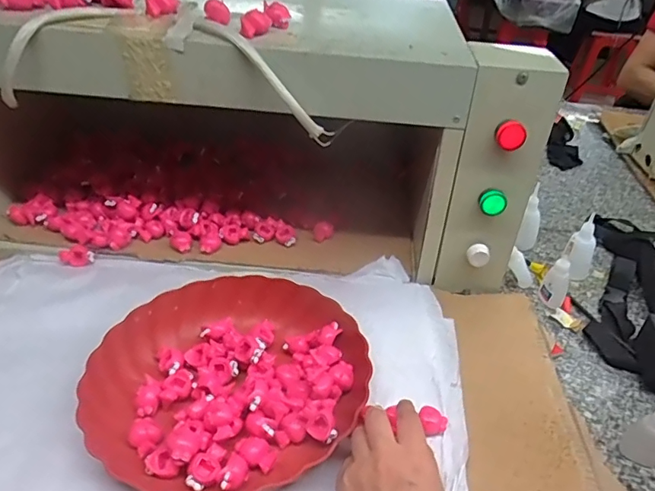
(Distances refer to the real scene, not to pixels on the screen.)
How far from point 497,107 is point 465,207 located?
0.371ft

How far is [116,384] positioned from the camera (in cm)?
47.0

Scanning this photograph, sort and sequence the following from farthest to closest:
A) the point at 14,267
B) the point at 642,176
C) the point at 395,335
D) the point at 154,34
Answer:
the point at 642,176
the point at 14,267
the point at 395,335
the point at 154,34

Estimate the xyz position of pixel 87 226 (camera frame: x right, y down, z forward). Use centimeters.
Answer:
(-30.9, -2.3, 67.0)

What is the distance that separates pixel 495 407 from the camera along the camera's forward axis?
47.0 cm

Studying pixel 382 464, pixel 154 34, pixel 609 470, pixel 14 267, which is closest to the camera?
pixel 382 464

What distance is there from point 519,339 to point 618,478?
0.167 meters

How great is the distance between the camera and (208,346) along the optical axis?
504 mm

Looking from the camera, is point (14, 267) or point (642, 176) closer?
point (14, 267)

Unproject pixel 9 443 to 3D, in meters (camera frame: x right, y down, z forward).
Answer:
(-0.268, 0.168, 0.433)

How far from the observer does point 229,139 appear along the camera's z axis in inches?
31.44

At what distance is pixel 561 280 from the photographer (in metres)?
0.593

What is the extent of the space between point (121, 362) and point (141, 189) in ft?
0.905

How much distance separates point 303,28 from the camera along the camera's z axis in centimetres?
70.8

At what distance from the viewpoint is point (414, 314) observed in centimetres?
56.4

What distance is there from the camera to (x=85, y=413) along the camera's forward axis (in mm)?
421

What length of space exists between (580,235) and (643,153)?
1.401 feet

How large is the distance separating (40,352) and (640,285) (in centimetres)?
72.6

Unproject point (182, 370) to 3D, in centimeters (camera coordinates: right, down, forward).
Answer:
(-13.6, 11.9, 47.6)

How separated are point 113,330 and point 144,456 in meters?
0.128

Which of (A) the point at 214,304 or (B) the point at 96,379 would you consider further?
(A) the point at 214,304

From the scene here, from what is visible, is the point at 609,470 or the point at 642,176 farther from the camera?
the point at 642,176

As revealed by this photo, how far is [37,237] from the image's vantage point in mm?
662
